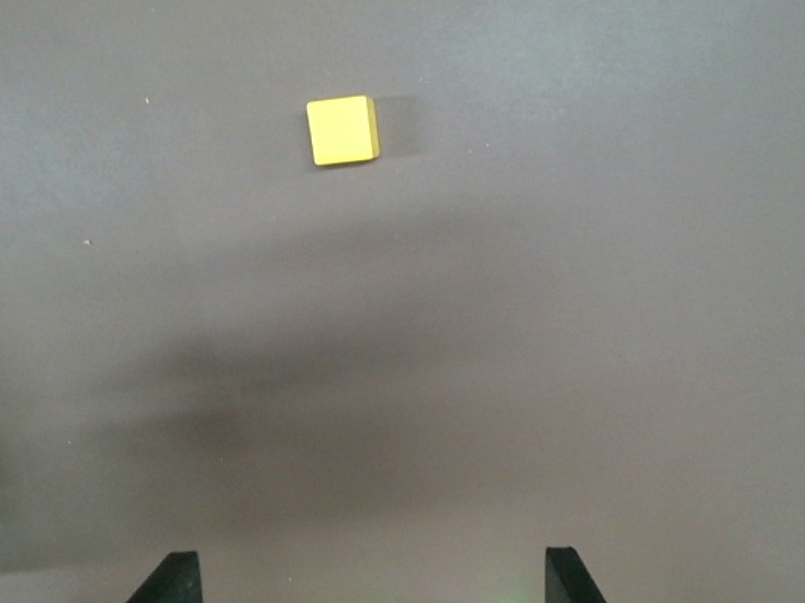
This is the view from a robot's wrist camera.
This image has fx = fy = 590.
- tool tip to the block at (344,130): 0.401 m
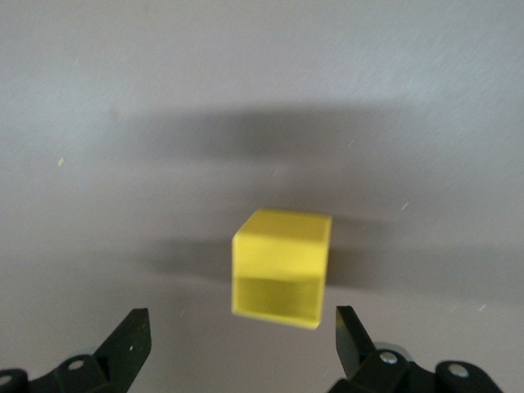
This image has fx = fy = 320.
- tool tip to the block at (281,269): 0.030 m
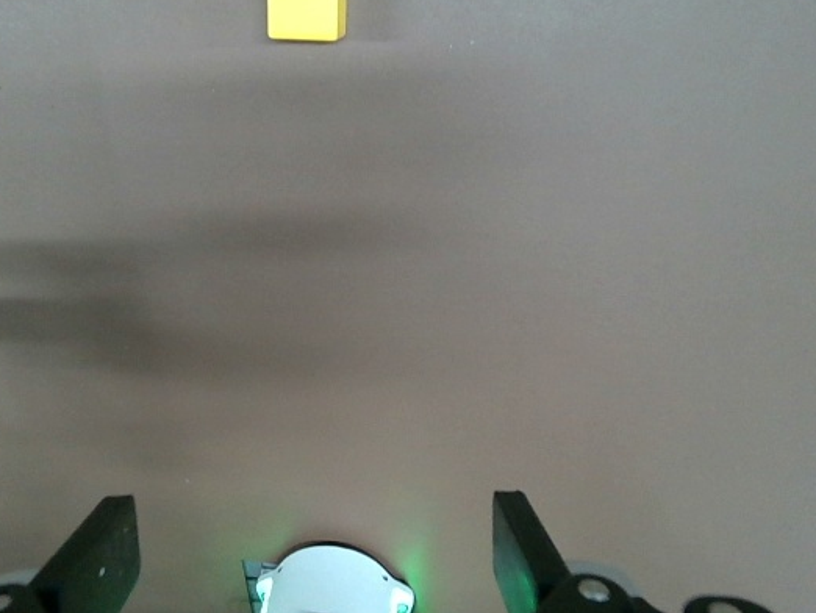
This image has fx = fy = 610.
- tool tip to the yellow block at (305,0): 0.362 m
